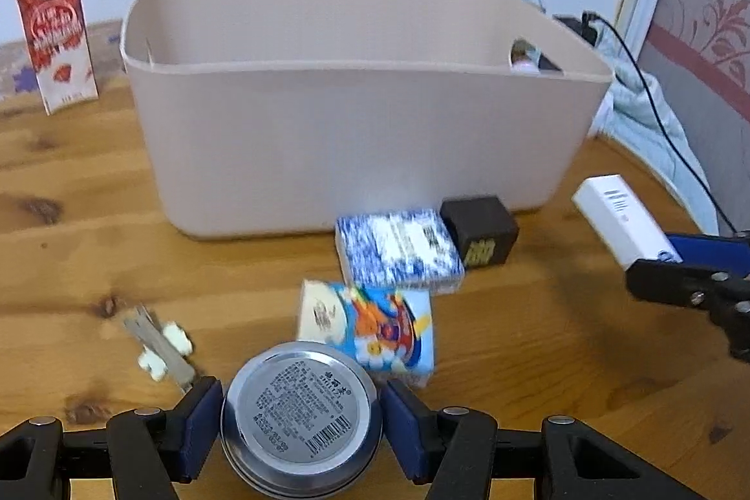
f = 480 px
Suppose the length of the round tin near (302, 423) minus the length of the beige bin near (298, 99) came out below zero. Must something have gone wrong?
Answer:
no
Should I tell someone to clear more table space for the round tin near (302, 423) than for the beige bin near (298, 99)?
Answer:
no
